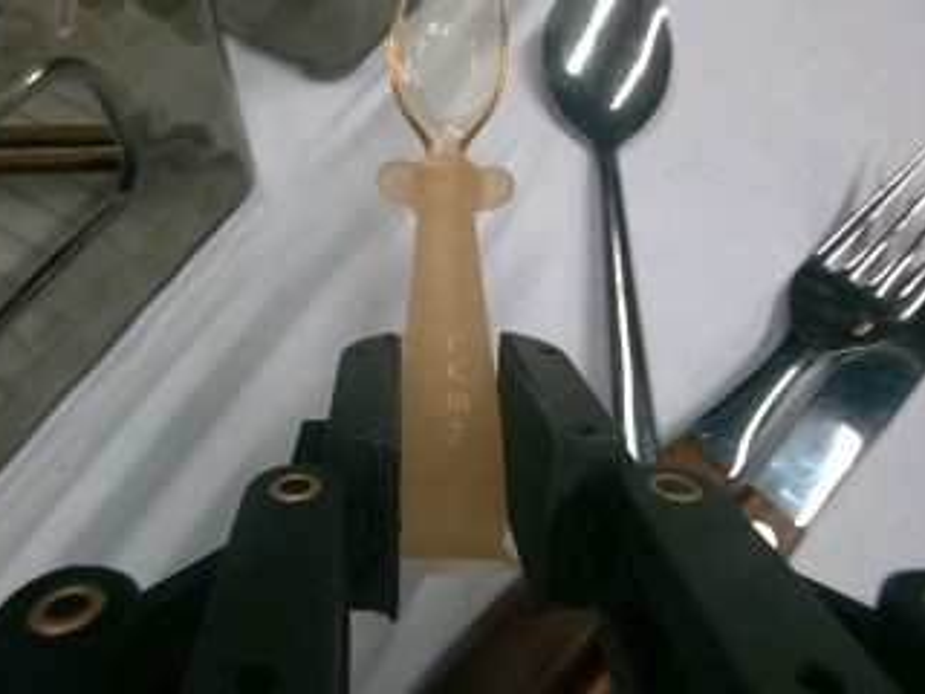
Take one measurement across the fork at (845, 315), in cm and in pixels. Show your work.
True size ~ 2.2 cm
Edges: (801, 270), (872, 342)
Apparent size = sqrt((872 - 801)**2 + (342 - 270)**2) = 101 px
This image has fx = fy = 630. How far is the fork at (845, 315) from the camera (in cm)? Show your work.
Distance = focal length * true size / apparent size = 630 * 2.2 / 101 = 13.7 cm
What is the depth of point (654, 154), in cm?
16.9
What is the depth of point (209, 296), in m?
0.148
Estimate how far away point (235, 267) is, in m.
0.152
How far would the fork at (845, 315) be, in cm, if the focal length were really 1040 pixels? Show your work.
Distance = focal length * true size / apparent size = 1040 * 2.2 / 101 = 22.7 cm
